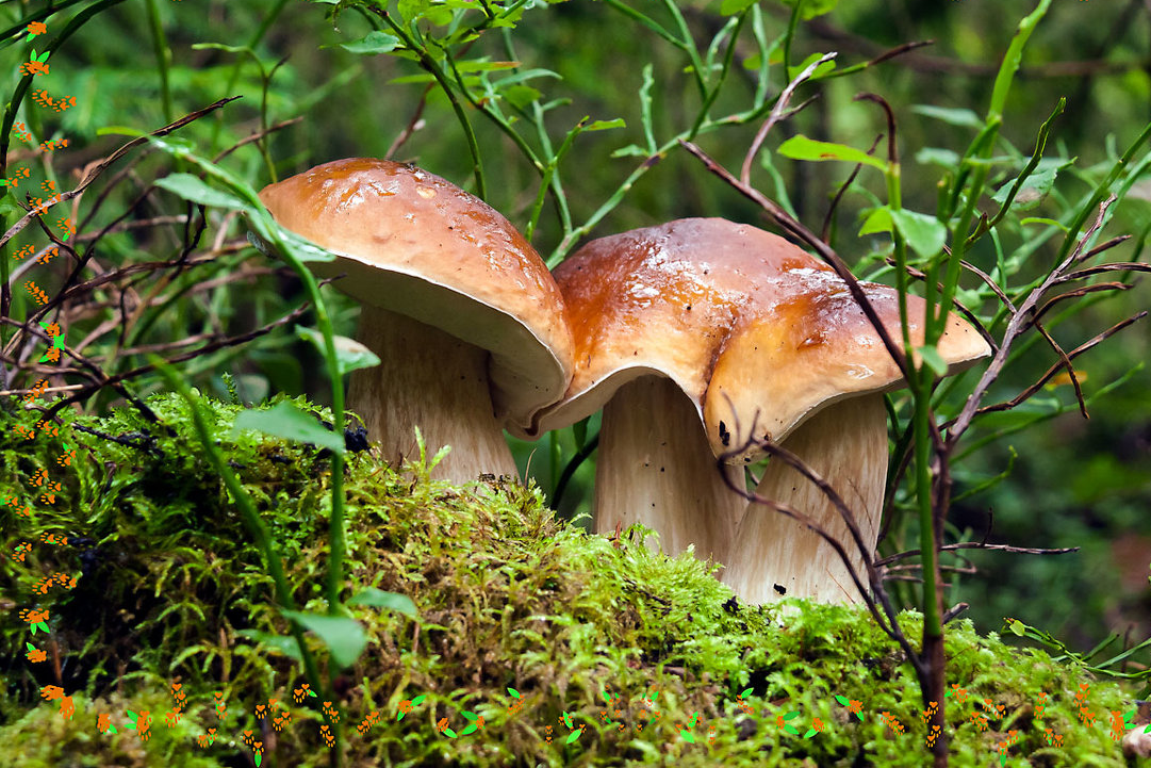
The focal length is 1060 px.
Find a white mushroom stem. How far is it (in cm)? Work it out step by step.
Location: (794, 542)
Opposite edges: (760, 603), (875, 394)
Size in the image = sqrt((875 - 760)**2 + (603 - 394)**2) = 239 px
Actual size ~ 8.2 cm
Depth = focal length * actual size / size in the image = 1060 * 8.2 / 239 = 36.4 cm
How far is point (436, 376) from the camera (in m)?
0.377
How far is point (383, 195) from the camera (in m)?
0.319
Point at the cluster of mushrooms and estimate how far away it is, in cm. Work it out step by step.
Location: (623, 358)
Opposite edges: (260, 195), (884, 460)
Size in the image = sqrt((884 - 260)**2 + (460 - 195)**2) = 678 px
Actual size ~ 23.1 cm
Depth = focal length * actual size / size in the image = 1060 * 23.1 / 678 = 36.1 cm
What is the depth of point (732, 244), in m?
0.383
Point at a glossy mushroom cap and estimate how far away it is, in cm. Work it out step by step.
Location: (438, 268)
Opposite edges: (307, 172), (571, 371)
Size in the image = sqrt((571 - 307)**2 + (371 - 172)**2) = 331 px
Actual size ~ 10.1 cm
Depth = focal length * actual size / size in the image = 1060 * 10.1 / 331 = 32.3 cm
